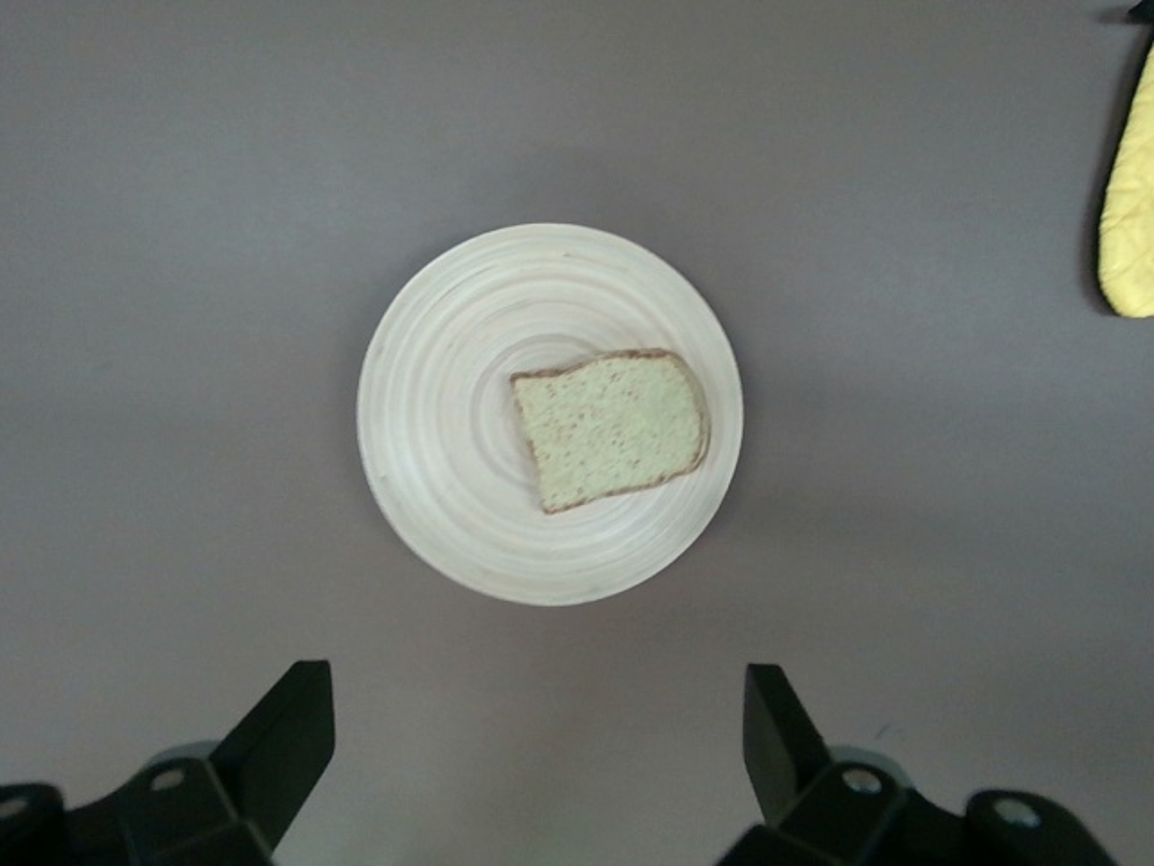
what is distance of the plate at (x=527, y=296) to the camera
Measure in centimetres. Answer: 55.9
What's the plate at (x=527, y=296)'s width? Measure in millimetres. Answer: 308
